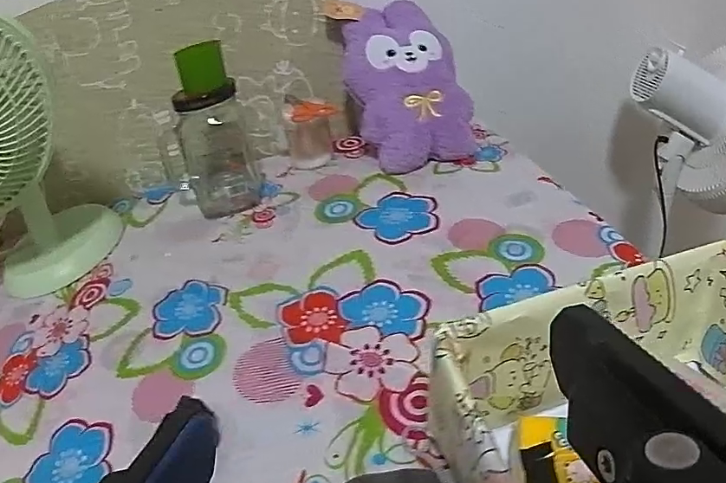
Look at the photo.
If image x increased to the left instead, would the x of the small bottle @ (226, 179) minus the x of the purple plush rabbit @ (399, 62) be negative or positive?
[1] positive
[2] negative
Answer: [1]
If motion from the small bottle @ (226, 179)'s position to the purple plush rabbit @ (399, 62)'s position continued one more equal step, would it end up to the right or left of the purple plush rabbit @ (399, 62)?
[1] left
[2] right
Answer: [2]
